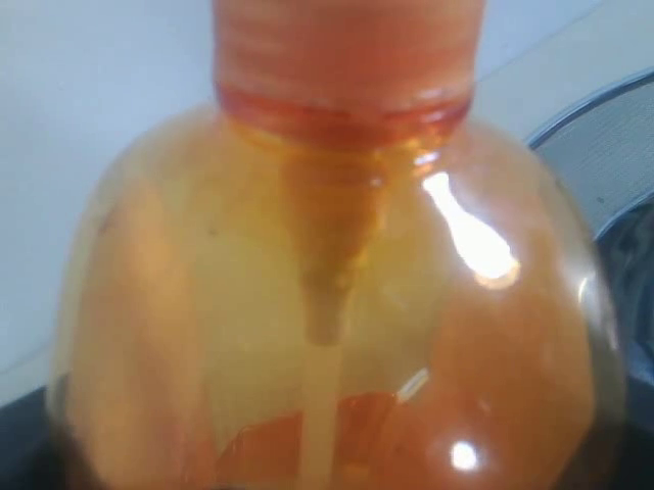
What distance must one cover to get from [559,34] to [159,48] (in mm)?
336

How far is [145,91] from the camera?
352mm

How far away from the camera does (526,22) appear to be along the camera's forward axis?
0.425 metres

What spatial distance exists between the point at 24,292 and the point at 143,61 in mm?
211

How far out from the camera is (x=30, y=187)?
1.196 ft

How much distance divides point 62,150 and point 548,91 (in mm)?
366

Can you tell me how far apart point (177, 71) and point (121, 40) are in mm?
39

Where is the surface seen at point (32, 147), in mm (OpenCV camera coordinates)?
(-201, -52, 350)

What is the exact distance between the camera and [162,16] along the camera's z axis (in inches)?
12.96

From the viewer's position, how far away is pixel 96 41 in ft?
1.066

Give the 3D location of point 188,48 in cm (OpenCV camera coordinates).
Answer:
(-9.3, -11.9, 34.5)

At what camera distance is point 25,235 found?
1.255 feet

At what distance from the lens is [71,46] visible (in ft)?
1.055

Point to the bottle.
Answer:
(327, 305)

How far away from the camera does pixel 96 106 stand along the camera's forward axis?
347 mm
